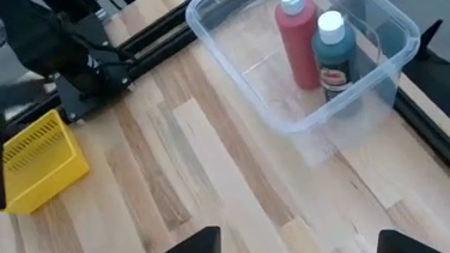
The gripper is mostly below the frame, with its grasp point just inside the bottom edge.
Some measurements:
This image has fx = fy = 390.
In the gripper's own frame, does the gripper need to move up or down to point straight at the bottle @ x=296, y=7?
Up

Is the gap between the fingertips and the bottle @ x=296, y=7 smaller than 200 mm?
No

